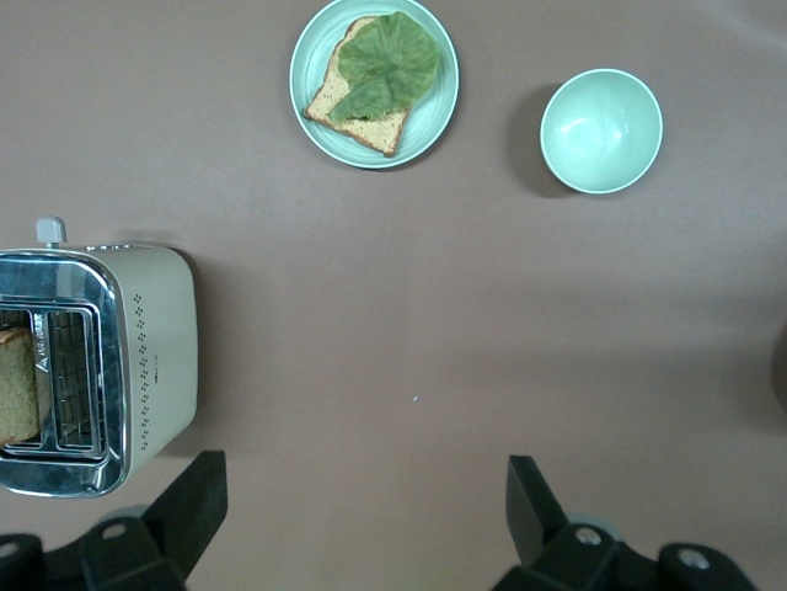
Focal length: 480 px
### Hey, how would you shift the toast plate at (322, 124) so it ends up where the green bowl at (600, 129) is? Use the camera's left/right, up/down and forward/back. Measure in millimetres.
331 millimeters right, 5 millimeters down, 1 millimeter back

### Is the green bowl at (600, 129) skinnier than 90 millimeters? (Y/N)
N

